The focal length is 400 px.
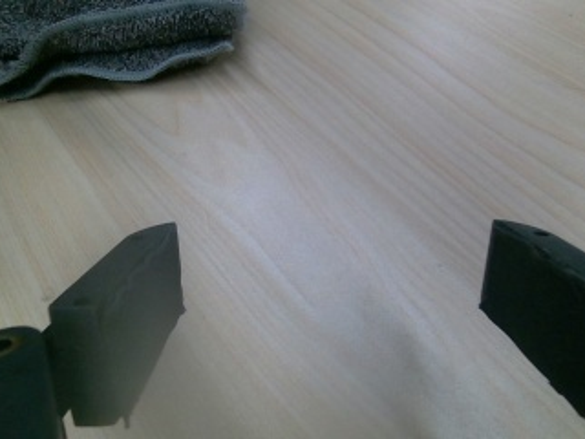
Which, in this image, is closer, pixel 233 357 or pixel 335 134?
pixel 233 357

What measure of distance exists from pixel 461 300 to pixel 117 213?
15.3 cm

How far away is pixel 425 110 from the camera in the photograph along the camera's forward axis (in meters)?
0.197

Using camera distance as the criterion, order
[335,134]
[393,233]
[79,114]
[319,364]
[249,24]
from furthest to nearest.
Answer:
[249,24], [79,114], [335,134], [393,233], [319,364]

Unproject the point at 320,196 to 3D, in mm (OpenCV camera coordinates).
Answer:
(13, -10, 179)

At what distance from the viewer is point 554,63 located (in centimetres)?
20.5

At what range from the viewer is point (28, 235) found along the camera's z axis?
0.181 m

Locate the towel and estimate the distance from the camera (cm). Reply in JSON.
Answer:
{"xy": [92, 37], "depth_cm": 20.6}

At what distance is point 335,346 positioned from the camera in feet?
0.486

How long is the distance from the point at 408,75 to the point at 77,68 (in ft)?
0.580

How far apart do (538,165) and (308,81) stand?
4.72 inches

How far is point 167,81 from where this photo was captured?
22.1 centimetres

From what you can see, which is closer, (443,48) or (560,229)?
(560,229)

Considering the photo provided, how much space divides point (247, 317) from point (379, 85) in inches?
5.38

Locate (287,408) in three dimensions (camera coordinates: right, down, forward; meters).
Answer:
(-0.002, 0.067, 0.140)

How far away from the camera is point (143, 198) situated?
18.6 centimetres

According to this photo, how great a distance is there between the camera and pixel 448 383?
0.456 ft

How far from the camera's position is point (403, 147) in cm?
18.8
